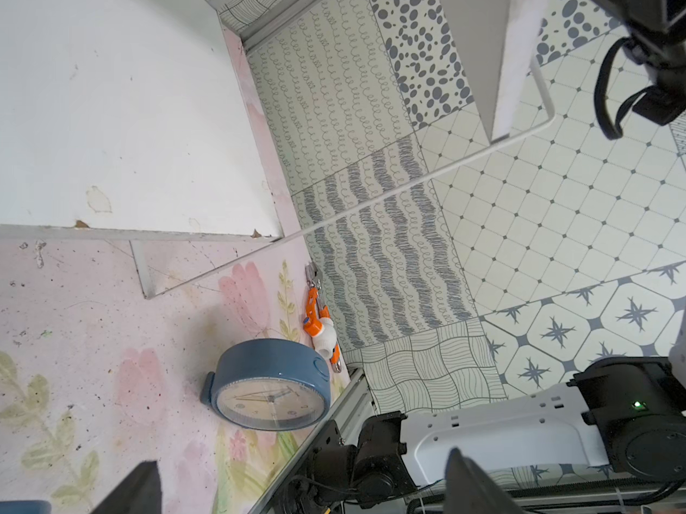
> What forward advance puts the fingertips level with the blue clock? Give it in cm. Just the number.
21
